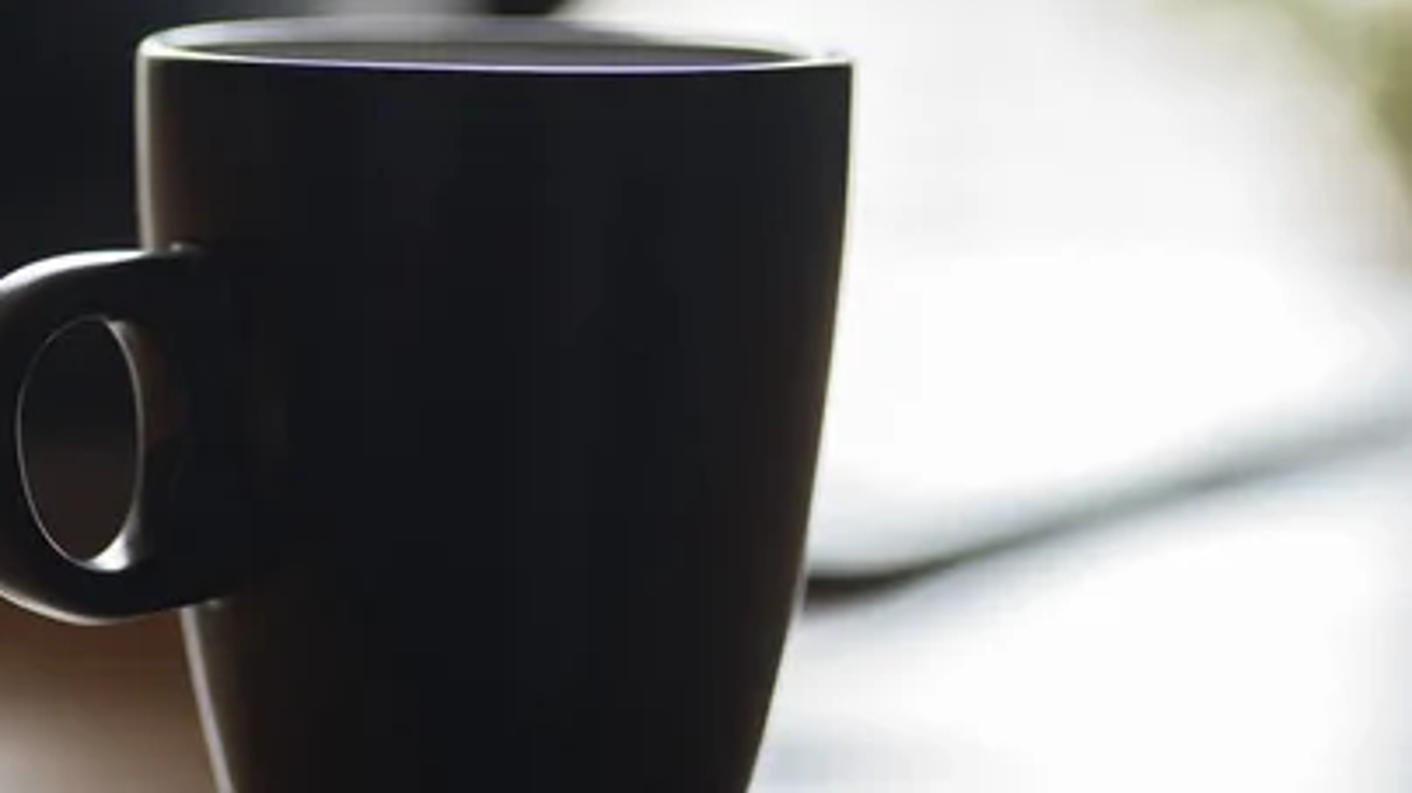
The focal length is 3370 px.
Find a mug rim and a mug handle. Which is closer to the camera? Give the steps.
Mug rim: pixel (470, 36), depth ≈ 43.2 cm
Mug handle: pixel (169, 438), depth ≈ 36.3 cm
Comparison: 36.3 < 43.2
Closer to the camera: mug handle
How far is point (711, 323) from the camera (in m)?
0.358
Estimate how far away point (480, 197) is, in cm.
35.2
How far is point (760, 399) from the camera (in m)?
0.363
